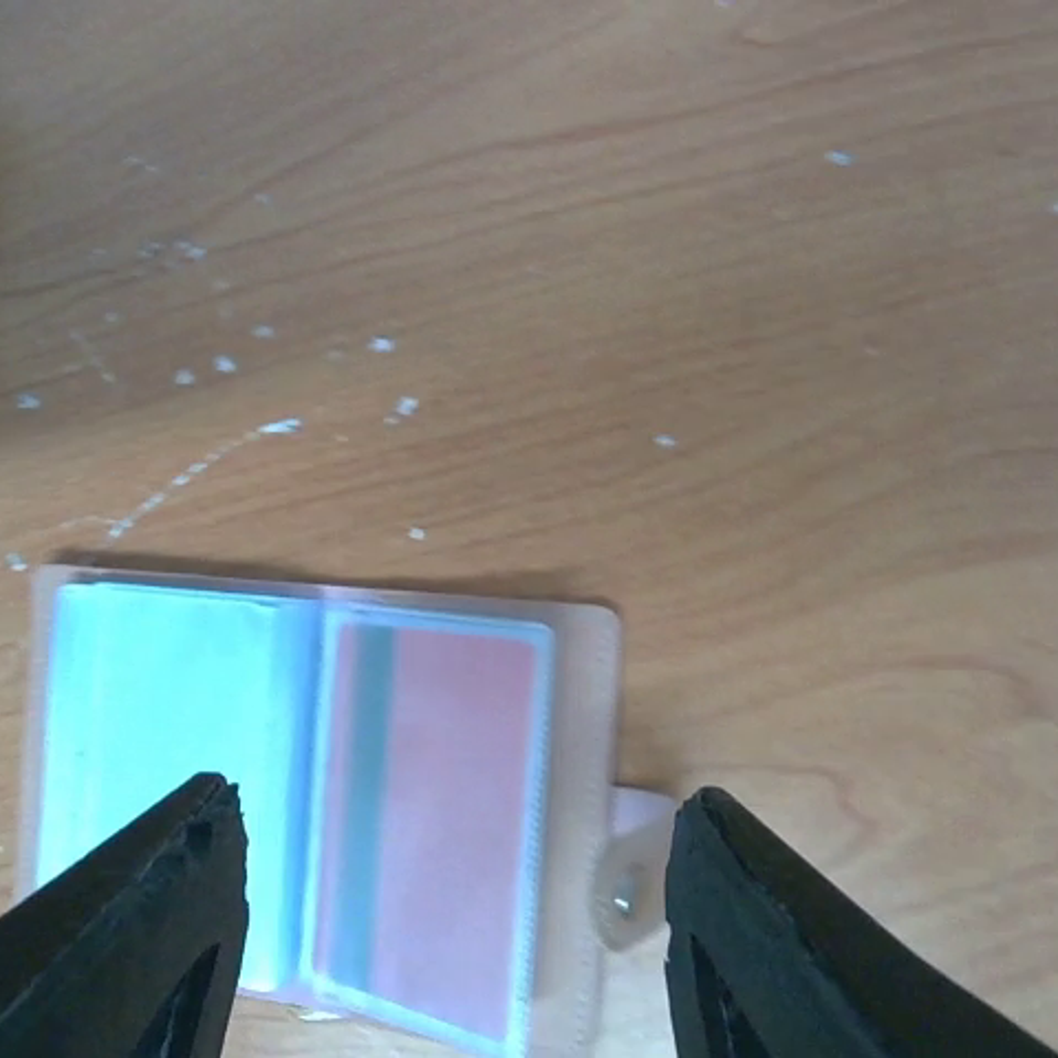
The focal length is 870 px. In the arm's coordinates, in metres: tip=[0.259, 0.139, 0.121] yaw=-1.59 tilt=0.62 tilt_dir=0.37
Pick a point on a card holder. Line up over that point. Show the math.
Card holder: at (413, 739)
Where the gripper would land: (593, 705)
Error right in the picture ≈ -0.041 m
Error up in the picture ≈ -0.007 m
Picture right, in the arm's axes = (cos(yaw), sin(yaw)) = (cos(-1.59), sin(-1.59)) = (-0.019, -1.000)
Picture up, in the arm's axes = (-sin(yaw), cos(yaw)) = (1.000, -0.019)
Move = error right * picture right + error up * picture up = -0.041 * (-0.019, -1.000) + (-0.007) * (1.000, -0.019) = (-0.006, 0.041) m
Goal = tip + move = (0.259, 0.139) + (-0.006, 0.041) = (0.253, 0.180) m
Length of the move = sqrt((-0.006)^2 + 0.041^2) = 0.041 m
Lined up to begin with (within 0.02 m)? 0.041 >= 0.02, so no
